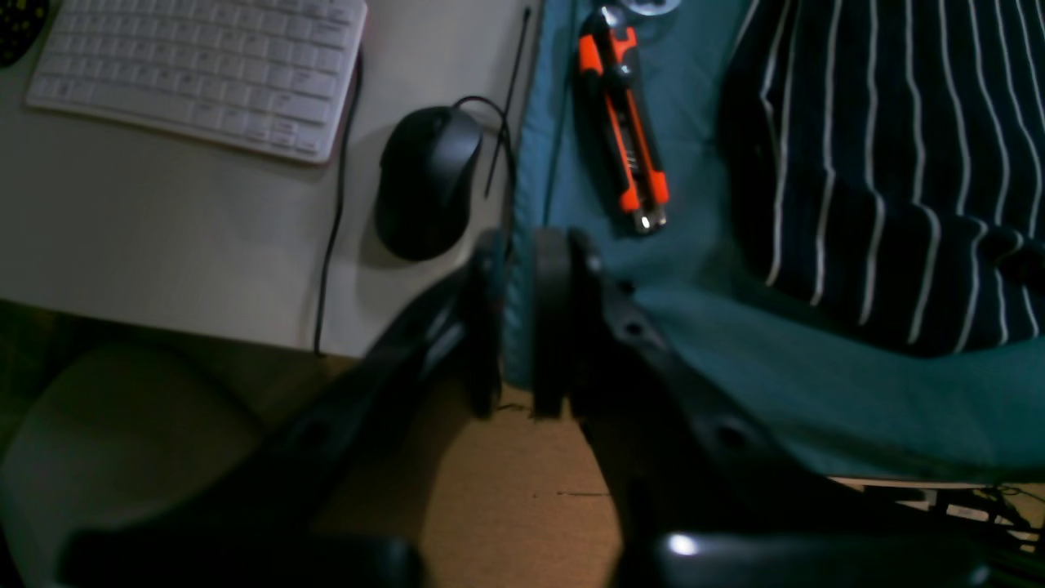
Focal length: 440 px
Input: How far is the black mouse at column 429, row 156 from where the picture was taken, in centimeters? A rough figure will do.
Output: I'd estimate 28 centimeters.
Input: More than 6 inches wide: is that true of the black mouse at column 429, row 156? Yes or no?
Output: no
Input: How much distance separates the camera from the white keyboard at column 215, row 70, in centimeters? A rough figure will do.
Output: Roughly 32 centimeters from the viewpoint.
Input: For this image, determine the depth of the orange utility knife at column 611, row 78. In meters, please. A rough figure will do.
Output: That's 0.29 meters.
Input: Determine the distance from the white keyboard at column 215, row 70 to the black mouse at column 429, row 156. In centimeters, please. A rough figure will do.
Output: Around 19 centimeters.
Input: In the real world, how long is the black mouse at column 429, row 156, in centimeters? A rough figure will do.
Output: About 10 centimeters.
